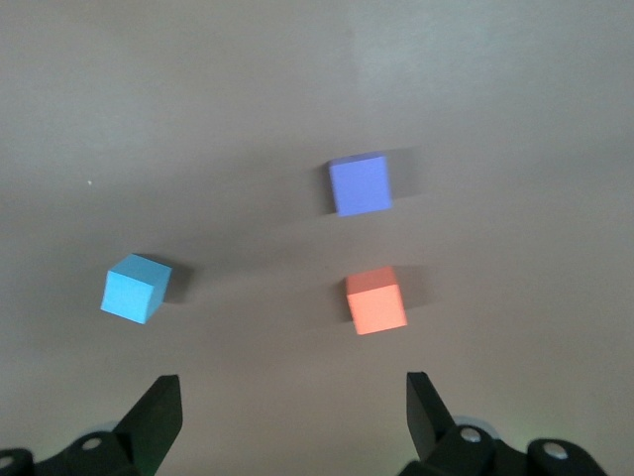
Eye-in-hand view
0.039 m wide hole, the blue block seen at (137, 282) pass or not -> No.
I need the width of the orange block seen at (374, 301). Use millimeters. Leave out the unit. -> 64
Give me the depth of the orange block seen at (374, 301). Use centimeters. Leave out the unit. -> 48.0
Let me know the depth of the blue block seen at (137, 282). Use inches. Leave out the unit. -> 19.2
